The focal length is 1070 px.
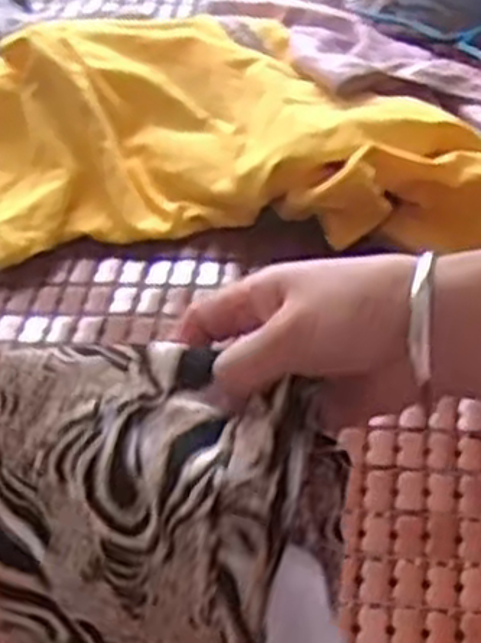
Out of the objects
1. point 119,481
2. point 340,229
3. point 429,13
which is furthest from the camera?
point 429,13

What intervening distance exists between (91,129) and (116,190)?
0.05m

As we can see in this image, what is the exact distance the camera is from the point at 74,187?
2.518 ft

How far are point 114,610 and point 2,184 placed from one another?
1.416ft

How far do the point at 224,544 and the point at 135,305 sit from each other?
33.4cm

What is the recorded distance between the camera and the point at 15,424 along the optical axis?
0.46m

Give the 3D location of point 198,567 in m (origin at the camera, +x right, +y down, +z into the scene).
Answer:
(-0.016, 0.092, 0.400)

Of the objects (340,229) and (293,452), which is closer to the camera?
(293,452)

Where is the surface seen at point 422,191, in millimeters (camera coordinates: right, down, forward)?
(123, -87, 723)

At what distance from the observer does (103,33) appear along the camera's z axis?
32.94 inches

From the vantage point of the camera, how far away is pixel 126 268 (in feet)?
2.44

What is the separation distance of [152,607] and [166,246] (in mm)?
378

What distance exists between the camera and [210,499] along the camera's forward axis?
15.88 inches

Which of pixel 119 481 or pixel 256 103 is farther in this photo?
pixel 256 103

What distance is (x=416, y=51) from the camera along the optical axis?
0.85 metres

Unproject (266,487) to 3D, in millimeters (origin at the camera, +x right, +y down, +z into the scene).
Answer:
(10, 63, 401)

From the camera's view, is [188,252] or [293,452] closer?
[293,452]

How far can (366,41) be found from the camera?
81.4 cm

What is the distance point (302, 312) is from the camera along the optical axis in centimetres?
41.2

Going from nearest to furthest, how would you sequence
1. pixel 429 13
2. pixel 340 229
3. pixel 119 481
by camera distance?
1. pixel 119 481
2. pixel 340 229
3. pixel 429 13

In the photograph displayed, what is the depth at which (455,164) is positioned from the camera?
2.319ft

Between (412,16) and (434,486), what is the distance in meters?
0.47

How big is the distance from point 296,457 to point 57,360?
0.374 feet
